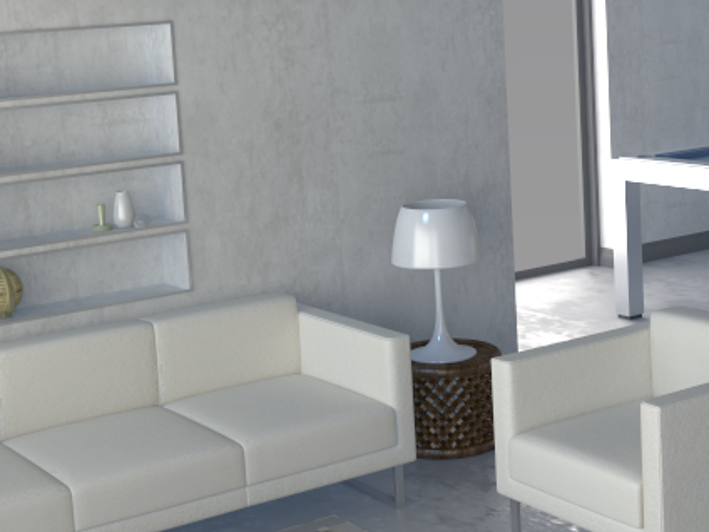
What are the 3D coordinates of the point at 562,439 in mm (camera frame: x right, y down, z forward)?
(626, 519, 4470)

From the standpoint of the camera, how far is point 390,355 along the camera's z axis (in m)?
4.98

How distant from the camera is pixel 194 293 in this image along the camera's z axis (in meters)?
5.48

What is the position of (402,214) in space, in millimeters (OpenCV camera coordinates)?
(179, -191, 5541)

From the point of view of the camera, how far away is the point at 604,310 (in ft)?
25.4

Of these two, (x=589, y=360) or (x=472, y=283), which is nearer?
(x=589, y=360)

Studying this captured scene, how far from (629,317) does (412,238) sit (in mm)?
2362

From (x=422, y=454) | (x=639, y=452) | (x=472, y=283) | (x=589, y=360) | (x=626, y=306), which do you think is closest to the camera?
(x=639, y=452)

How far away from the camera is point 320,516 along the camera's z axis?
5.06 metres

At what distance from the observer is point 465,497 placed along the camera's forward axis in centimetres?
514

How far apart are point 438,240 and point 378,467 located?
0.92 meters

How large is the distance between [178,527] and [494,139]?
212 cm

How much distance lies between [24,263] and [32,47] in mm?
765

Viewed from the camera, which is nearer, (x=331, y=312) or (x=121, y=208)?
(x=121, y=208)

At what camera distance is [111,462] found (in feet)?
15.0

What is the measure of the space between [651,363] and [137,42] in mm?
2189

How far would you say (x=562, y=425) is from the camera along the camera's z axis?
4.60 meters

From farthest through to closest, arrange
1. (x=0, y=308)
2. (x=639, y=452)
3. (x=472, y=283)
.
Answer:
(x=472, y=283)
(x=0, y=308)
(x=639, y=452)

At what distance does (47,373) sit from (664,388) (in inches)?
79.7

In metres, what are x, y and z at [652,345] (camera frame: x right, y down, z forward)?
(0.98, 0.26, 4.85)

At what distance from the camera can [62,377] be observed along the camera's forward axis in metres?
4.98

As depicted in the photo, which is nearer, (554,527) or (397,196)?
(554,527)

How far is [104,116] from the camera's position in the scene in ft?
17.8
